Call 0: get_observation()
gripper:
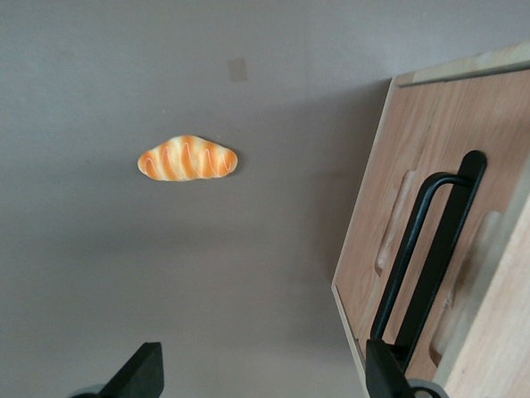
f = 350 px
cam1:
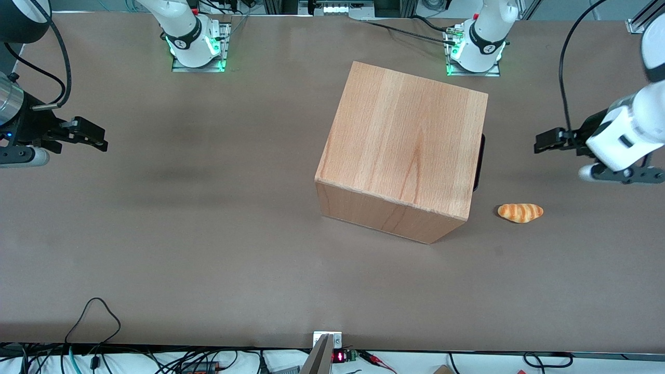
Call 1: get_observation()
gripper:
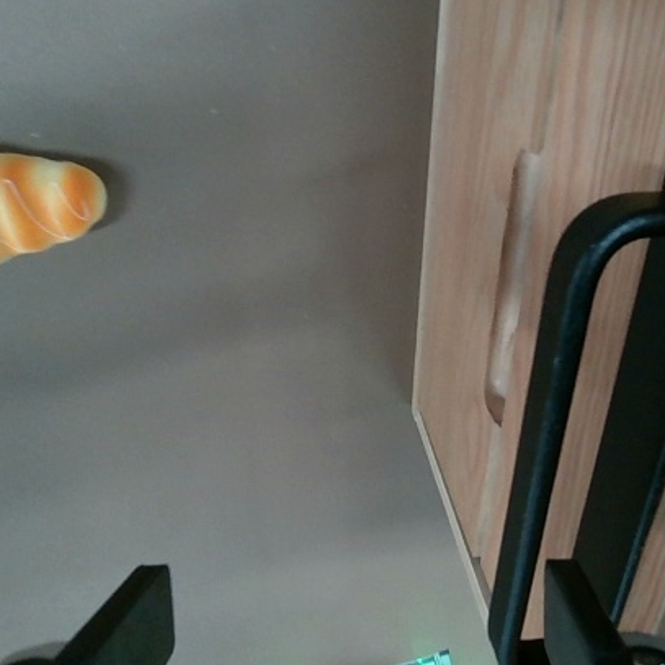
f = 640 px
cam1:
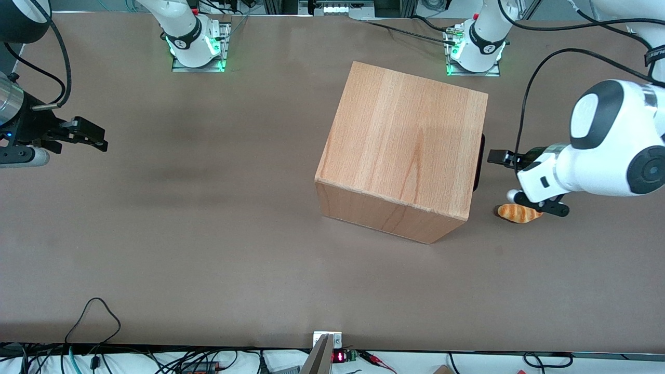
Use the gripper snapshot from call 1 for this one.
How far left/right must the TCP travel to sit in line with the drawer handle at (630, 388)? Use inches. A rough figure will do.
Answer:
3 in to the right
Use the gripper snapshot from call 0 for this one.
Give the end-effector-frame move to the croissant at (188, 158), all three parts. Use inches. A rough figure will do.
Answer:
5 in to the left / 3 in up / 13 in forward
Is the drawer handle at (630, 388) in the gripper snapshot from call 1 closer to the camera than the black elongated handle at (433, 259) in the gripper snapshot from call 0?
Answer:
yes
